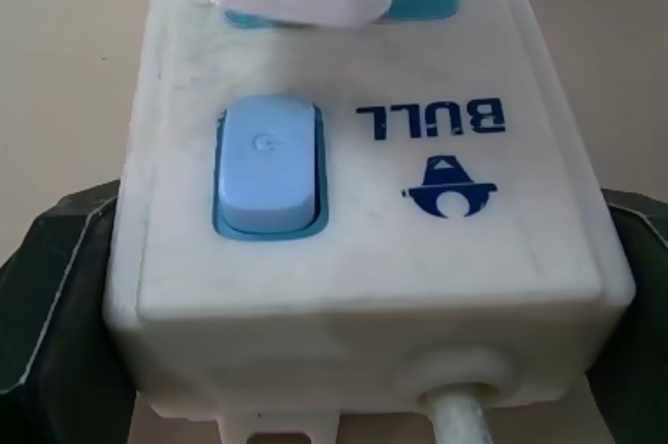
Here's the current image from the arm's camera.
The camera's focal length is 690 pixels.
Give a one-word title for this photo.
Electrical
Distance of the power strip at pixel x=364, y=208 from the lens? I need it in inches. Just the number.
3.0
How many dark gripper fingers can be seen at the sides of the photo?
There are two dark gripper fingers.
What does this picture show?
A white power strip with a blue switch, dark blue markings and a white cord sits between two dark gripper fingers on a plain surface.
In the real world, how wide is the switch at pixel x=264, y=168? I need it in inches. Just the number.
0.4
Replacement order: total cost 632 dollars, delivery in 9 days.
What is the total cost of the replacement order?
The total cost is 632 dollars.
